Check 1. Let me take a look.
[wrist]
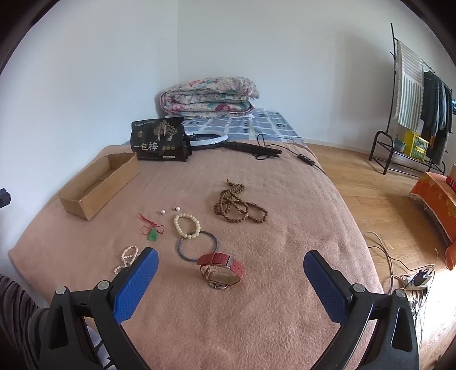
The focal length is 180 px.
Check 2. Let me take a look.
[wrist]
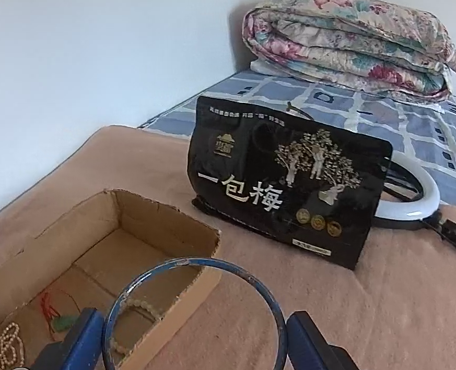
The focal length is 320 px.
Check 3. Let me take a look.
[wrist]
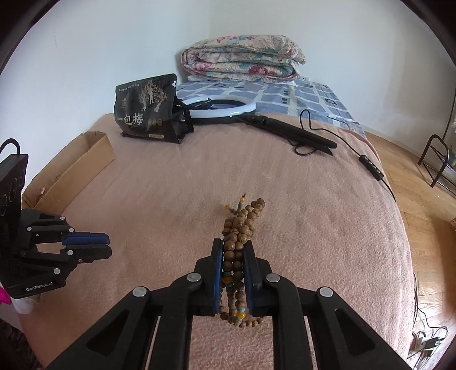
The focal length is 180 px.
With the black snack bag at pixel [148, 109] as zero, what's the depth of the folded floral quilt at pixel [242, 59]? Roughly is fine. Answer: ~45 cm
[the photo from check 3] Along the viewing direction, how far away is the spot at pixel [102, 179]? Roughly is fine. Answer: ~29 cm
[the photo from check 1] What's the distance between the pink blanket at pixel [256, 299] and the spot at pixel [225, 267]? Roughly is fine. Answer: ~7 cm
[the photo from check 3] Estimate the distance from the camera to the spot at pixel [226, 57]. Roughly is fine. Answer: ~80 cm
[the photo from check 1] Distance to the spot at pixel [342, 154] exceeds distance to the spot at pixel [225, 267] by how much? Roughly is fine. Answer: ~132 cm
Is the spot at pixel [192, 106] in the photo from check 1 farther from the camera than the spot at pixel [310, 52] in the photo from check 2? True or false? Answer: True
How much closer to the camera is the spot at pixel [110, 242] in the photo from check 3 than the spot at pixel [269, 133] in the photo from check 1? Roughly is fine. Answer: 70 cm
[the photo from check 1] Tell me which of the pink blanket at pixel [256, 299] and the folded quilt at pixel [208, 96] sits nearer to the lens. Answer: The pink blanket
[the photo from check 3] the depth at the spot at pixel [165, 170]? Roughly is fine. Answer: ~29 cm
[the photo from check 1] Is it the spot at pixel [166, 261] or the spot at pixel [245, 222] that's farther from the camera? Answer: The spot at pixel [245, 222]
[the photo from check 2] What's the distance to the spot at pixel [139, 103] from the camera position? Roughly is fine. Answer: ~73 cm
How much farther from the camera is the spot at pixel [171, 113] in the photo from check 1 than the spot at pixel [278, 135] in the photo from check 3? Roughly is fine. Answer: 85 cm
